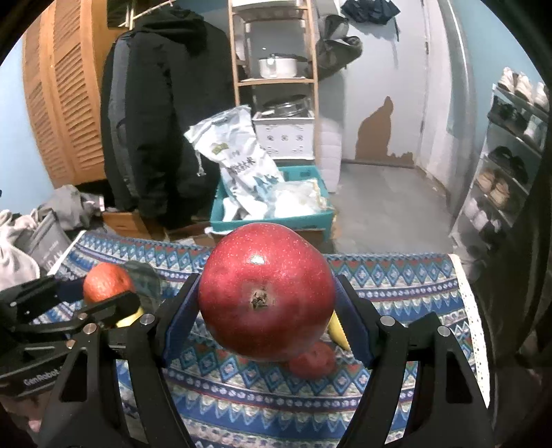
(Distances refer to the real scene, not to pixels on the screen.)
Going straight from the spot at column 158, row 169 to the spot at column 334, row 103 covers 86.6cm.
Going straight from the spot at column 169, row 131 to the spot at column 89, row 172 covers 58.9cm.
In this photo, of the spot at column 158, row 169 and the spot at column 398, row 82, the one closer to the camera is the spot at column 158, row 169.
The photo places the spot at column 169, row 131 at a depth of 57.8cm.
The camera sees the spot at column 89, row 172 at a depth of 74.9cm.
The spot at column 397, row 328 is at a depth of 6.1cm.
